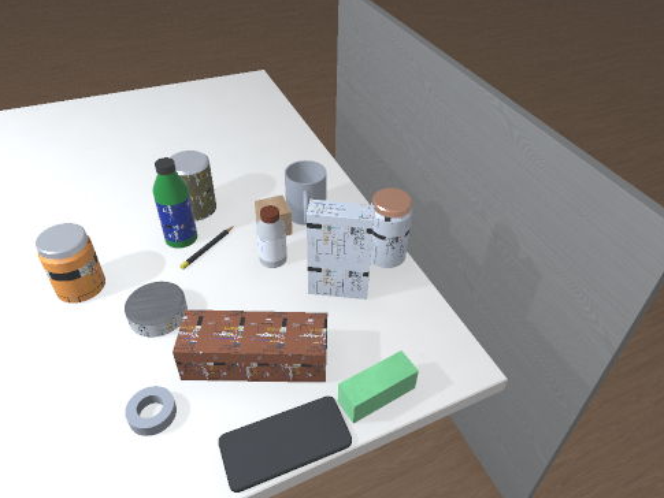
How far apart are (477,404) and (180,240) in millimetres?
847

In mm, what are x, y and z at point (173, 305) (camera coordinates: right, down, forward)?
(-232, 82, 796)

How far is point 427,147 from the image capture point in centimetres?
120.8

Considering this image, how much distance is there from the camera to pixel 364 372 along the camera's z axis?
0.708 meters

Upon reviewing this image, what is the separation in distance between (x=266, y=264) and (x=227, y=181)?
261mm

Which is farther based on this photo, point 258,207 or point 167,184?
point 258,207

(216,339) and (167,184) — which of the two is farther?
(167,184)

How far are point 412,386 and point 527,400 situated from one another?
511 millimetres

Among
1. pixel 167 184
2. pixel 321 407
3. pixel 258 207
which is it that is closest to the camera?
pixel 321 407

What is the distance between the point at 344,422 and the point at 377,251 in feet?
0.960

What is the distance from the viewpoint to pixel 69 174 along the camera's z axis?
1.086m

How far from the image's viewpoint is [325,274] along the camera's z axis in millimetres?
826

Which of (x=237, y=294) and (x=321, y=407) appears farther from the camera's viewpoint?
(x=237, y=294)

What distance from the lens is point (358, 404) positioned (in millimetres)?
675

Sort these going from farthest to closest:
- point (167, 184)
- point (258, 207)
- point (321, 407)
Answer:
point (258, 207)
point (167, 184)
point (321, 407)

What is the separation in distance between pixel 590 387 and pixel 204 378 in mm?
658

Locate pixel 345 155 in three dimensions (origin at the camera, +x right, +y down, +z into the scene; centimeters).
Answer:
(4.3, -29.9, 168.2)

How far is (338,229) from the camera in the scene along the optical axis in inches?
29.87

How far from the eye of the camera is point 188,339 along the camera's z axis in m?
0.715

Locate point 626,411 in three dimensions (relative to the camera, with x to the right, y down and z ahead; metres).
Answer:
(0.846, 0.467, 1.515)

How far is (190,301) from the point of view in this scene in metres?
0.848

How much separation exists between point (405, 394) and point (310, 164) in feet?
1.484

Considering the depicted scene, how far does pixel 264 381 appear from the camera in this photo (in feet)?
2.439
